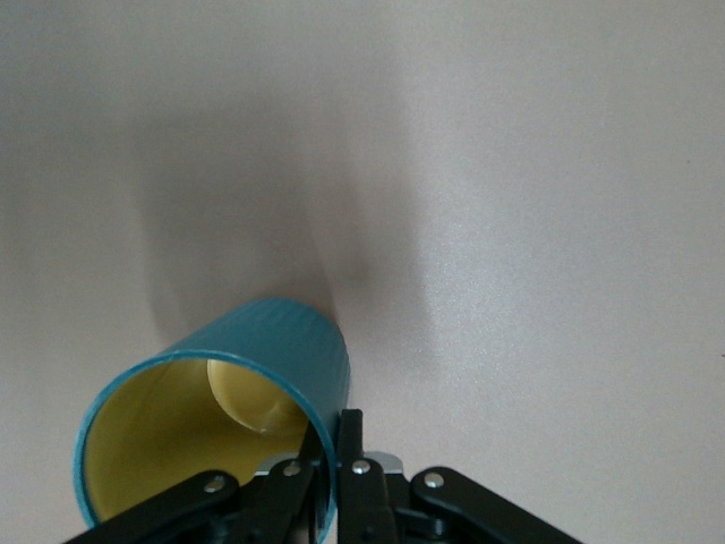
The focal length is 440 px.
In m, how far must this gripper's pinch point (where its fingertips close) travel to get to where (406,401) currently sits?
0.070

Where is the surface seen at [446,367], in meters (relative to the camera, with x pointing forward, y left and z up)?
(0.223, -0.041, -0.048)

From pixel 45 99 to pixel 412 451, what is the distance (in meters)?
0.253

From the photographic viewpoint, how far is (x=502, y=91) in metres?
0.203

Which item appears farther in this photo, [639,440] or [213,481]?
[639,440]

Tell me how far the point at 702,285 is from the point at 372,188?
0.554 feet

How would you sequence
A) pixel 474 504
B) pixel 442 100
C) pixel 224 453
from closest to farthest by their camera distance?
pixel 474 504 < pixel 224 453 < pixel 442 100

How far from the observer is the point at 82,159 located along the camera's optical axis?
0.213m

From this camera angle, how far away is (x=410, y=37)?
0.660 ft

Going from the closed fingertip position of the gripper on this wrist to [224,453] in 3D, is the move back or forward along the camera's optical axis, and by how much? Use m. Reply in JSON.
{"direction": "forward", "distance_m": 0.019}

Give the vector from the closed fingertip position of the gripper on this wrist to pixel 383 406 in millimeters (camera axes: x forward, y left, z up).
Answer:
(63, -20, -9)

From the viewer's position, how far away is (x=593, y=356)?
22.0 centimetres

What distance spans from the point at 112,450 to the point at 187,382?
0.052 metres

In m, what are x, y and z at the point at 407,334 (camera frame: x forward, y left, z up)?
(0.221, -0.021, -0.031)

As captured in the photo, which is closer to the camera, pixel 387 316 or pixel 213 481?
pixel 213 481

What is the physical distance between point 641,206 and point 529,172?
57 millimetres

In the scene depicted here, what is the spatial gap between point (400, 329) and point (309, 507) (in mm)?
118

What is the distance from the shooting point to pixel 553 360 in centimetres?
22.0

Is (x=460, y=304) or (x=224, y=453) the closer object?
(x=224, y=453)

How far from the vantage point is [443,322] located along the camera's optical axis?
0.719ft

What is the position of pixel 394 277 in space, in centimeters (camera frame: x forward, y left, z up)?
(21.7, -1.5, -0.2)

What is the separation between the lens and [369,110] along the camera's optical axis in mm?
206

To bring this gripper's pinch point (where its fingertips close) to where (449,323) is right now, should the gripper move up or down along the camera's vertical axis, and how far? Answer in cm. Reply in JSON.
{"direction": "up", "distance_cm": 3.5}

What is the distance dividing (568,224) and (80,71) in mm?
245

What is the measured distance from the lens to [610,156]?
20.6 cm

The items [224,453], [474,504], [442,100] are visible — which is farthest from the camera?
[442,100]

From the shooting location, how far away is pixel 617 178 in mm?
207
